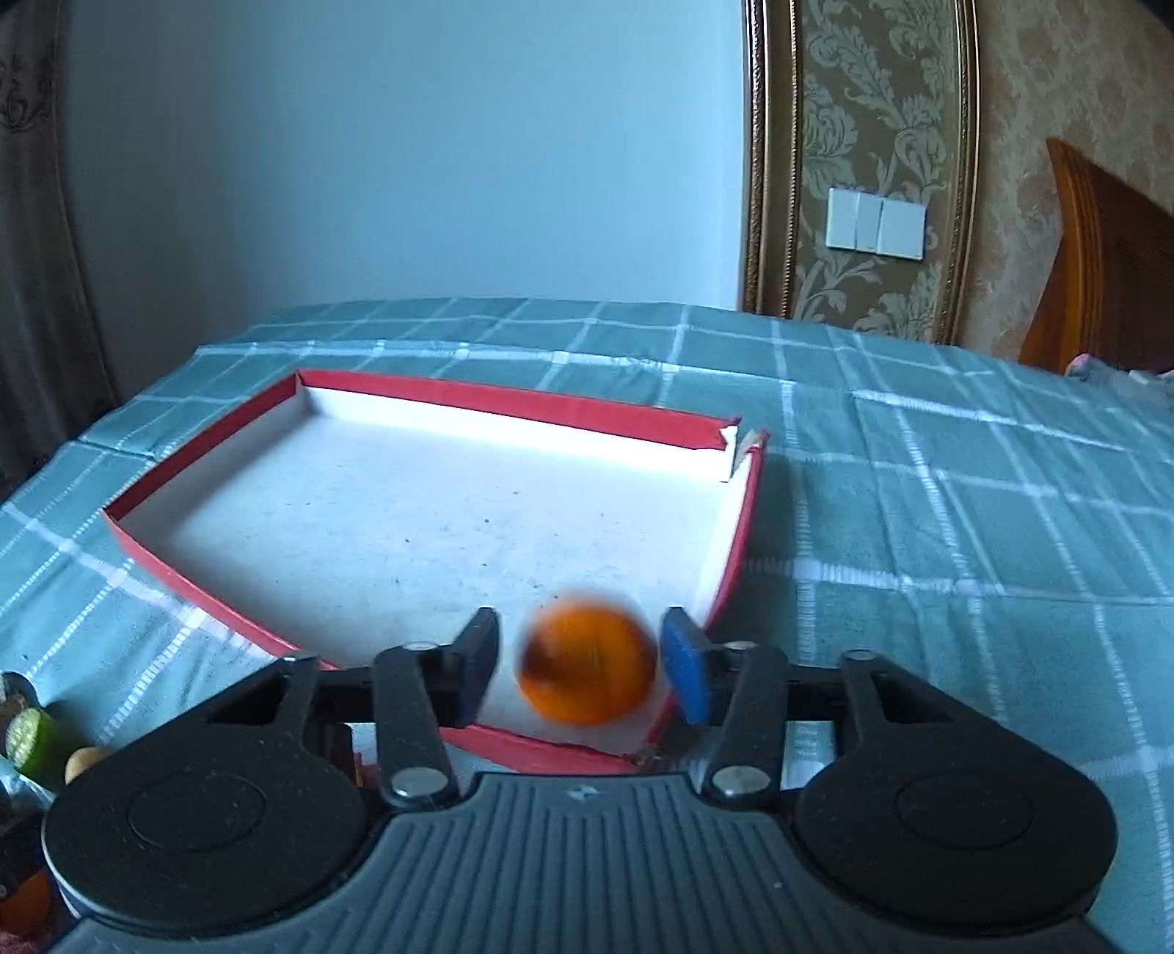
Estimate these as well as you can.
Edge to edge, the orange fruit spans 4.1 cm.
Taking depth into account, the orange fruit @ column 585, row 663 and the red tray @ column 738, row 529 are 9.4 cm apart.
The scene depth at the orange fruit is 15.4 cm.
